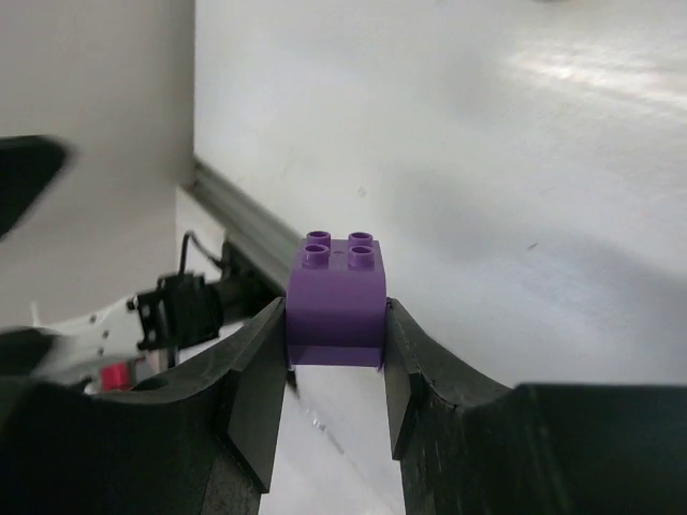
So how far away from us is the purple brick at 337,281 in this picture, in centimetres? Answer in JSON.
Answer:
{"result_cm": 13.8}
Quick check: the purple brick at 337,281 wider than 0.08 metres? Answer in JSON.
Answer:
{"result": false}
